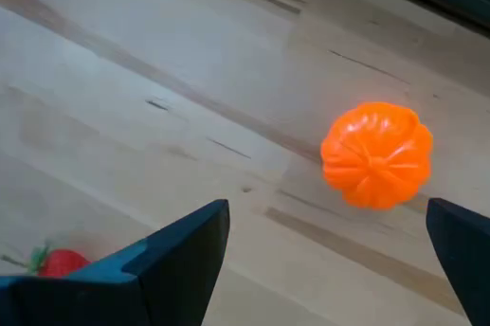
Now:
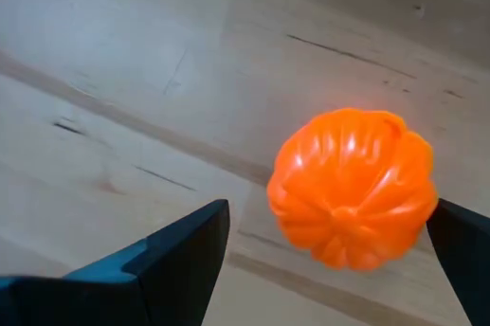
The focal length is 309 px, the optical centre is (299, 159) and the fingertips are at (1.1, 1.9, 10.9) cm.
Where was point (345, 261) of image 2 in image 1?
[369, 198]
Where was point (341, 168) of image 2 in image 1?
[379, 135]
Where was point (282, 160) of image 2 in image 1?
[337, 128]
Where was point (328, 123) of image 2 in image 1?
[371, 108]
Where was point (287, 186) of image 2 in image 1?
[342, 141]
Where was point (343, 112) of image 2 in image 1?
[379, 103]
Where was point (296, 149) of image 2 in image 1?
[349, 121]
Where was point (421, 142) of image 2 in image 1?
[426, 131]
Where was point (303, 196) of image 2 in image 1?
[352, 148]
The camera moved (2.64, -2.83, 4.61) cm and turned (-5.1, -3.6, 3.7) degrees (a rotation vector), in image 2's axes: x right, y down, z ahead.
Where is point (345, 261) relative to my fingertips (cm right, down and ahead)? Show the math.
Same point in image 1: (369, 198)
Lens distortion: small
Corrected for the turn = (369, 198) rotated by (5.1, 3.6, -3.7) degrees = (391, 165)
Disparity in y = 165 - 261 = -96 px
Pixels from centre = 165 - 159 = 6 px
Depth = (focal length * move down - pixels from centre * move ahead) / disparity = (309 * (-2.83) - 6 * 4.61) / (-96) = (-874.47 - 27.66) / (-96) = -902.13 / (-96) = 9.4 cm
Right of the camera = (x - centre x) * depth / focal length = (345 - 299) * 9.4 / 309 = 1.4 cm
Down from the camera = (y - centre y) * depth / focal length = (261 - 159) * 9.4 / 309 = 3.1 cm
Offset = (right, down, depth) - fingertips = (1.4, 3.1, 9.4) - (1.1, 1.9, 10.9) = (0.3, 1.2, -1.5) cm
Would closing now pinch that exact spot? yes
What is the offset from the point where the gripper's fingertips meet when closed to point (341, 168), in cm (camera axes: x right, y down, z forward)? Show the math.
Same point in image 1: (379, 135)
Lens distortion: small
Corrected for the turn = (379, 135) rotated by (5.1, 3.6, -3.7) degrees = (398, 100)
Disparity in y = 100 - 168 = -68 px
Pixels from centre = 100 - 159 = -59 px
Depth = (focal length * move down - pixels from centre * move ahead) / disparity = (309 * (-2.83) - (-59) * 4.61) / (-68) = (-874.47 - (-271.99)) / (-68) = -602.48 / (-68) = 8.9 cm
Right of the camera = (x - centre x) * depth / focal length = (341 - 299) * 8.9 / 309 = 1.2 cm
Down from the camera = (y - centre y) * depth / focal length = (168 - 159) * 8.9 / 309 = 0.3 cm
Offset = (right, down, depth) - fingertips = (1.2, 0.3, 8.9) - (1.1, 1.9, 10.9) = (0.1, -1.6, -2.0) cm
Would closing now pinch that exact spot? no
